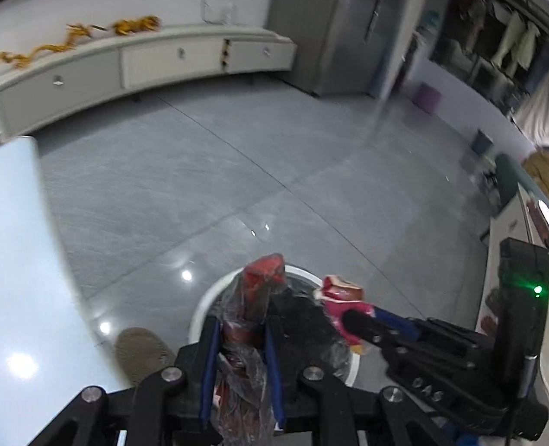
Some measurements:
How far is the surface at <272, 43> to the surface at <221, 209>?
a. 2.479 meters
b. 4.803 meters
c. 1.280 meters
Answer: c
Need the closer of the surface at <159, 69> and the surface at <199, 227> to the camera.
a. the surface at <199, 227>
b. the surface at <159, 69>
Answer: a
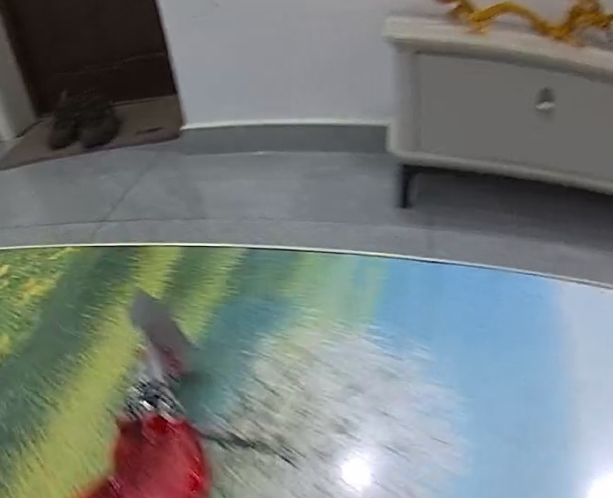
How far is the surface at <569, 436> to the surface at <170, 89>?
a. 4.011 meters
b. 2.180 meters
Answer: b
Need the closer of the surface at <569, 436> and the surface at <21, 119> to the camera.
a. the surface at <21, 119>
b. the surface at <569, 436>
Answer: b
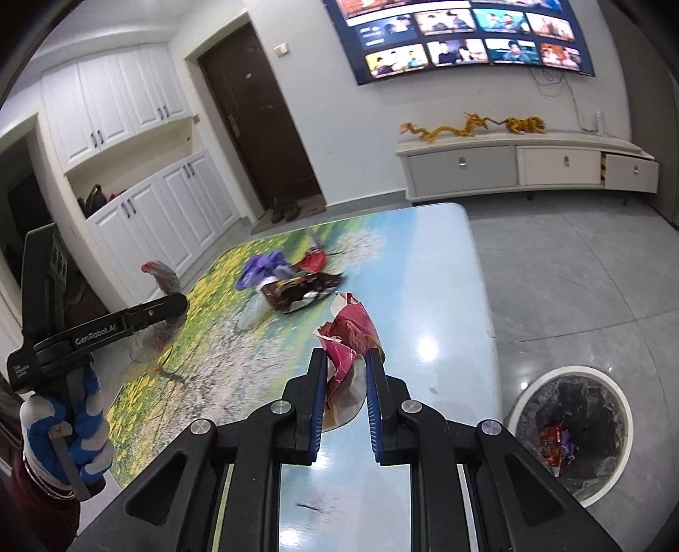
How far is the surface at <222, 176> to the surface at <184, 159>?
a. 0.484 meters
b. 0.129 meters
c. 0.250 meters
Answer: a
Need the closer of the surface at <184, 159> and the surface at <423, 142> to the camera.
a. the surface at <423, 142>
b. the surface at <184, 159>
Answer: a
